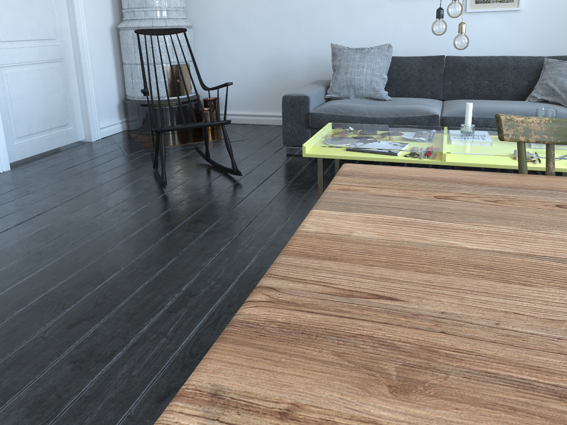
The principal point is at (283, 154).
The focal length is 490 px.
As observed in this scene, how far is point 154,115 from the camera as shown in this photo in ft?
11.2

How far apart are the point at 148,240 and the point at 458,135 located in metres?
8.99

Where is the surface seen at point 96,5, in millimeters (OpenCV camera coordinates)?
(-1737, -1387, 4531)

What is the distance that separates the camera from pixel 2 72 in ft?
12.1

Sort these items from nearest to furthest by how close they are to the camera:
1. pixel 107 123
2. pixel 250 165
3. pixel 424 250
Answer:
1. pixel 424 250
2. pixel 250 165
3. pixel 107 123

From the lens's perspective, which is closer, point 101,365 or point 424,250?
point 424,250

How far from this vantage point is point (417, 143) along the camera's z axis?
10294 millimetres

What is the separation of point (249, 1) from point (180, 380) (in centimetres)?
404

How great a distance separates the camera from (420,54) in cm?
446

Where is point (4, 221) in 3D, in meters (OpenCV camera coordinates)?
(-1.53, 0.37, 2.68)

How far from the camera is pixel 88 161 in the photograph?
3.85 metres

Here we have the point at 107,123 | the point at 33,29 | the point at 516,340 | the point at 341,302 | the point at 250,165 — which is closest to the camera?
the point at 516,340

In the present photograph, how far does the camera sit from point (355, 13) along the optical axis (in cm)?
455

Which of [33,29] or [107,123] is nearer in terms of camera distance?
[33,29]

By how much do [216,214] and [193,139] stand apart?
6.32 ft

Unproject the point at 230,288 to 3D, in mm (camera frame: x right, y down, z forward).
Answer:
(-212, 530, 1933)

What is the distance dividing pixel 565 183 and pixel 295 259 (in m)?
0.55

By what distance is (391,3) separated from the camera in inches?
174

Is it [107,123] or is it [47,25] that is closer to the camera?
[47,25]

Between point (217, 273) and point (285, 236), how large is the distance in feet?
1.51

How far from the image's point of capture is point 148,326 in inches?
66.8

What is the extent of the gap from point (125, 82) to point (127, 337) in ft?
12.0

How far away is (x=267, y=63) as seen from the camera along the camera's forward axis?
4.94m
